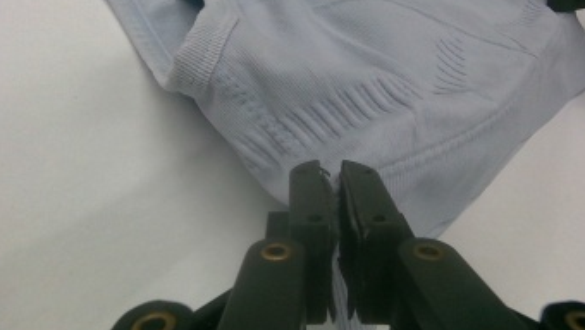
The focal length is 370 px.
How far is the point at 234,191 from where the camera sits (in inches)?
6.63

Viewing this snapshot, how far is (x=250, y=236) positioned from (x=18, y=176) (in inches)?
3.70

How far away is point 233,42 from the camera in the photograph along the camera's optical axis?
12.9cm

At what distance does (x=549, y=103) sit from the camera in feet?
0.858

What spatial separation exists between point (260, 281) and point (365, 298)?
26mm

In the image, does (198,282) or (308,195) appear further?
(198,282)

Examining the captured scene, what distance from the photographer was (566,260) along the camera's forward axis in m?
0.210

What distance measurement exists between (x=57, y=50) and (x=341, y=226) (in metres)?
0.165

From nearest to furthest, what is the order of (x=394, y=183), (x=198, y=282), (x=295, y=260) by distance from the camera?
1. (x=295, y=260)
2. (x=394, y=183)
3. (x=198, y=282)

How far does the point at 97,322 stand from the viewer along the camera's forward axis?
0.425ft

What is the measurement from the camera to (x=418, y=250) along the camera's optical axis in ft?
0.236

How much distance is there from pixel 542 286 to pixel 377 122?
0.143 m

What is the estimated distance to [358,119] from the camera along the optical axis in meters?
0.135

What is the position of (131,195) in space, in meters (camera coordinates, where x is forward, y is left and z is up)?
(0.155, 0.067, -0.012)

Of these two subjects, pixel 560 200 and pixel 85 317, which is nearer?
pixel 85 317

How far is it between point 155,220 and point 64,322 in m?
0.046

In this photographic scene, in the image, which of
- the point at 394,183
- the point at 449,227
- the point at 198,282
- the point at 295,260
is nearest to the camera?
the point at 295,260

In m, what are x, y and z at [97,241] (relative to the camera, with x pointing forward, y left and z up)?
(0.142, 0.075, -0.029)

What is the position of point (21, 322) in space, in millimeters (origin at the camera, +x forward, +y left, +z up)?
(123, 90, -53)

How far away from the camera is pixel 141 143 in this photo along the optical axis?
16.7 centimetres

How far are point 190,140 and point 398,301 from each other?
128mm

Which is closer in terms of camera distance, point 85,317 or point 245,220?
point 85,317

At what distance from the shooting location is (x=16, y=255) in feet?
0.434
